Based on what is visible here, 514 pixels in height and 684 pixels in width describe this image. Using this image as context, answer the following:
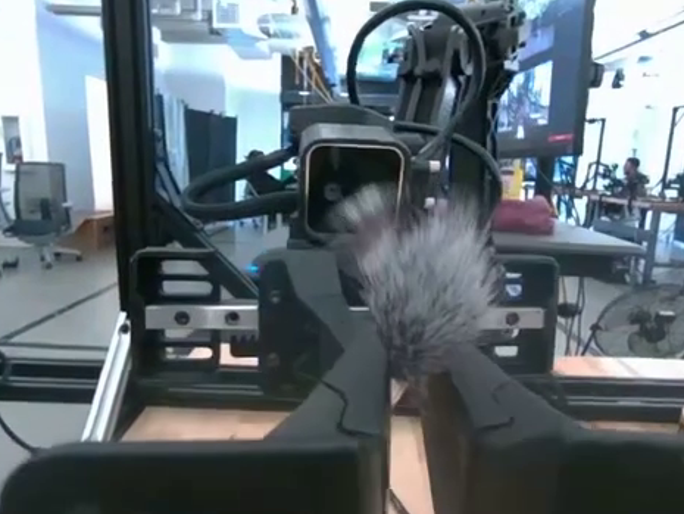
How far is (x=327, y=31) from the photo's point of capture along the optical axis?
14.273 ft

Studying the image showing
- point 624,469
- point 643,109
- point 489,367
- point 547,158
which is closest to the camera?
point 624,469

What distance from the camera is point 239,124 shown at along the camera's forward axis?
4.84 m

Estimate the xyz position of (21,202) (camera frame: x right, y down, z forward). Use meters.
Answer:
(-2.679, -0.454, 4.023)

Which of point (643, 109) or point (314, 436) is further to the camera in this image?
point (643, 109)

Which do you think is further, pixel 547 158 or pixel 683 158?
pixel 683 158

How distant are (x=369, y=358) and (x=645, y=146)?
4991 mm

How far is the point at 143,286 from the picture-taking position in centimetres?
21.0

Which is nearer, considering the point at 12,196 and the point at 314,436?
the point at 314,436

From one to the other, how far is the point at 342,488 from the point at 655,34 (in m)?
4.97

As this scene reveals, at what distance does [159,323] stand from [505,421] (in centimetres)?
16.7

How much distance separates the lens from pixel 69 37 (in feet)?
14.26

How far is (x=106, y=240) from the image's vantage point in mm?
4711

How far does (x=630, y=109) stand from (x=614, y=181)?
660mm

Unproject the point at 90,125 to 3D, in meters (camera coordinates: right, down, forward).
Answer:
(-2.390, -1.244, 4.576)

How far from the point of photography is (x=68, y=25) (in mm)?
4333

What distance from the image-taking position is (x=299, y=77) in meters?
4.60

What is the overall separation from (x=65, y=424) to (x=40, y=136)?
4.58 meters

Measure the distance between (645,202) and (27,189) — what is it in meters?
5.18

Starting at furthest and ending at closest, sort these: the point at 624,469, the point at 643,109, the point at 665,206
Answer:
the point at 643,109 > the point at 665,206 > the point at 624,469

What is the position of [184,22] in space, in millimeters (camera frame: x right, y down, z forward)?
(-1493, -2222, 4559)

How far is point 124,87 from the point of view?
458mm

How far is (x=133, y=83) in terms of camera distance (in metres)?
0.46
